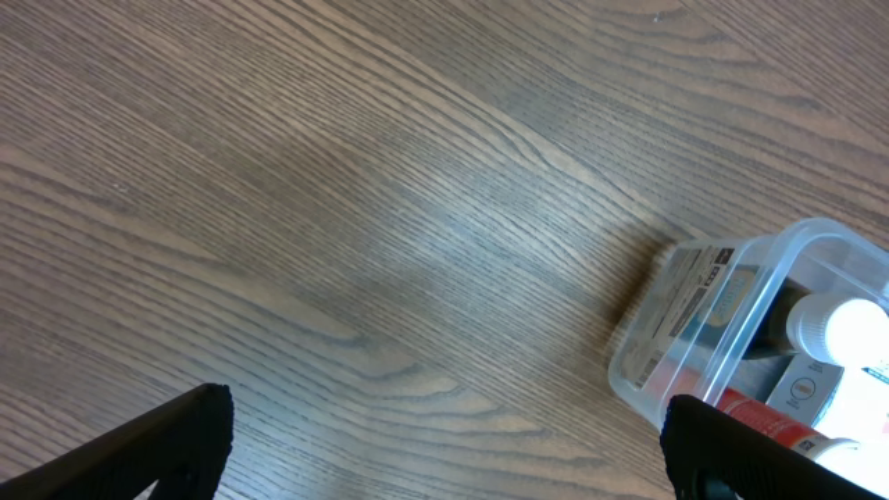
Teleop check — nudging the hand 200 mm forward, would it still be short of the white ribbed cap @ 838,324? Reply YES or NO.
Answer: NO
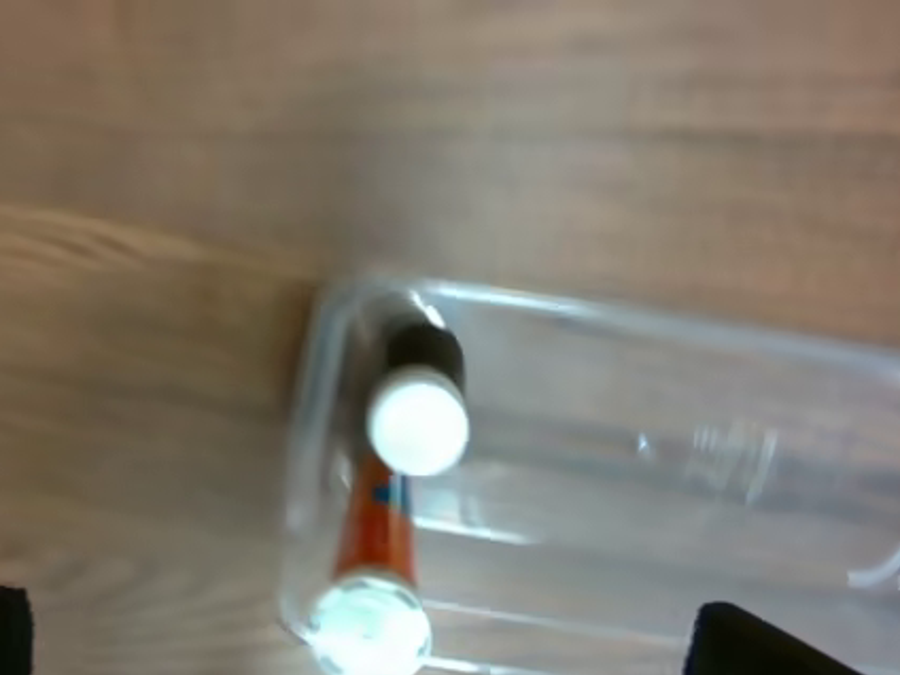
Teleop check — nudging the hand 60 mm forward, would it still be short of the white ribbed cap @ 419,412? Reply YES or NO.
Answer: YES
